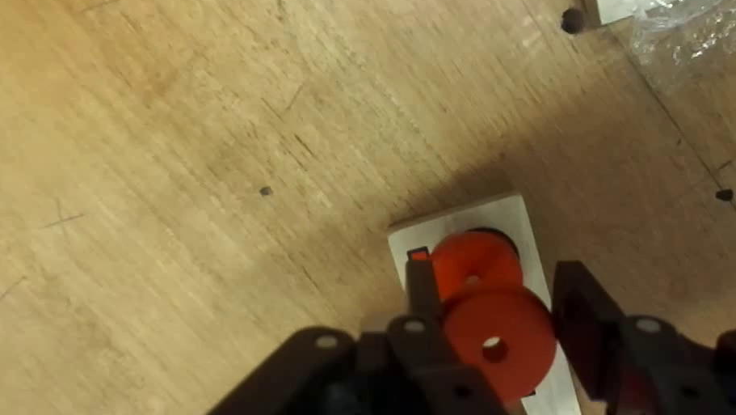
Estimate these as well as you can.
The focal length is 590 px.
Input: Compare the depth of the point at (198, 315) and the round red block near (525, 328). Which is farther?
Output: the point at (198, 315)
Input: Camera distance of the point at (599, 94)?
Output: 22.2 centimetres
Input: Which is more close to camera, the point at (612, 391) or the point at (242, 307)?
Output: the point at (612, 391)
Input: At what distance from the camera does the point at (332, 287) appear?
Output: 24.2 centimetres
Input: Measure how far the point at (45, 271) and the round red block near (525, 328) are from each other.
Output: 19.7 centimetres
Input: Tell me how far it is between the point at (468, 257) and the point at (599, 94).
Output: 8.0 centimetres
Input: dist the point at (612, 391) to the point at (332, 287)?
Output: 13.5 centimetres
